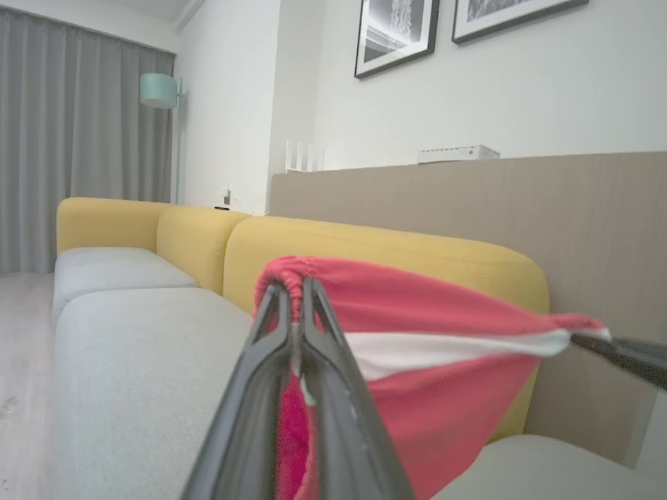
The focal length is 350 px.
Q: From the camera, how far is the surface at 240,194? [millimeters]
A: ~2046 millimeters
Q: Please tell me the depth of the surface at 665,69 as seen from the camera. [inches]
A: ~34.9 inches
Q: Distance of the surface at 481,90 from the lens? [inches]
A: ~48.8 inches
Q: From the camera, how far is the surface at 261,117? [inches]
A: ~72.9 inches
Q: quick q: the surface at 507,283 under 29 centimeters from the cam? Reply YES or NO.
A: NO
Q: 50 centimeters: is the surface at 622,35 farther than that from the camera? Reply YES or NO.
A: YES
